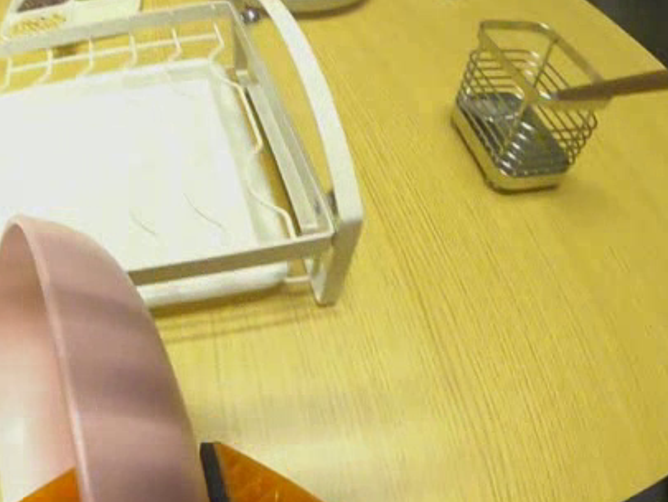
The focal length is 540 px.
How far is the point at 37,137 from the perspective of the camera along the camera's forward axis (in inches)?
14.48

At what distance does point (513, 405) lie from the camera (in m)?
0.27

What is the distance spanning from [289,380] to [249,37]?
26.8 cm

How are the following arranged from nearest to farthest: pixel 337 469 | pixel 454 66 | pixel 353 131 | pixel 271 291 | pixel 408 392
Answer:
pixel 337 469, pixel 408 392, pixel 271 291, pixel 353 131, pixel 454 66

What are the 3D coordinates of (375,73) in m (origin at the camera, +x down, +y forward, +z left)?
(-0.176, 0.456, -0.044)

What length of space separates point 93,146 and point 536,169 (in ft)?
1.06

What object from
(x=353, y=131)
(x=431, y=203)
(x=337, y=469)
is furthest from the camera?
(x=353, y=131)

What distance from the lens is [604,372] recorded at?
286mm

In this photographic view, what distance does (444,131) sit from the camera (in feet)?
1.34

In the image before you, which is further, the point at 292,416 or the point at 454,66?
the point at 454,66

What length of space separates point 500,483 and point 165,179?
0.30m

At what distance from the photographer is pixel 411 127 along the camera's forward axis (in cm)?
40.8

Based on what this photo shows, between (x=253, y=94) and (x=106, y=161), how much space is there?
130mm

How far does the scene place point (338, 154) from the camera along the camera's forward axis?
238 mm

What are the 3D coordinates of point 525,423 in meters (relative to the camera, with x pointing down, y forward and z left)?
(0.101, 0.263, -0.107)

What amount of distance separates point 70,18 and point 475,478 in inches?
22.98

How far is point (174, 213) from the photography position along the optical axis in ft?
1.10

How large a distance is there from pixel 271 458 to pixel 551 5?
69.0 cm

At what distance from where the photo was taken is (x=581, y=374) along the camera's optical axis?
0.934ft

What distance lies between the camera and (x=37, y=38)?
1.118 ft

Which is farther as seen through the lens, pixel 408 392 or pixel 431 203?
pixel 431 203

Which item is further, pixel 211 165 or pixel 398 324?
pixel 211 165

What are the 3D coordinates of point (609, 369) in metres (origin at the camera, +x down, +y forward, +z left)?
(0.077, 0.288, -0.171)
